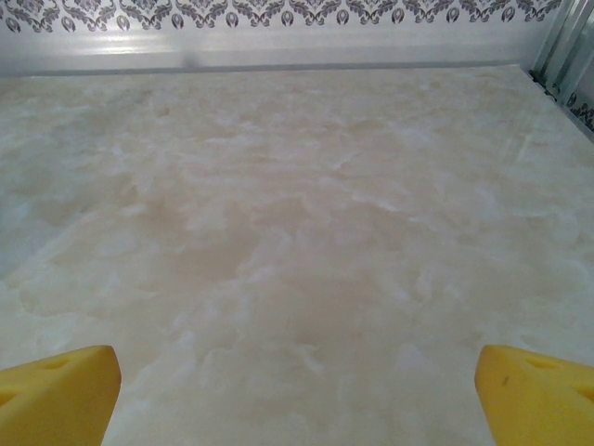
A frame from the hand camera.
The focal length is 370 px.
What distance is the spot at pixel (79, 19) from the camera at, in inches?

15.3 inches

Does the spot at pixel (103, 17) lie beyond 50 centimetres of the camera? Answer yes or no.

no

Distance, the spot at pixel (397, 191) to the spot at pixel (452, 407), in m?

0.145 metres

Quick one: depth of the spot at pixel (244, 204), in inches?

10.1 inches

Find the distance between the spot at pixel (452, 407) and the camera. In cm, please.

16.3 centimetres

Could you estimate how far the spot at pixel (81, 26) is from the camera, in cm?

39.3 centimetres

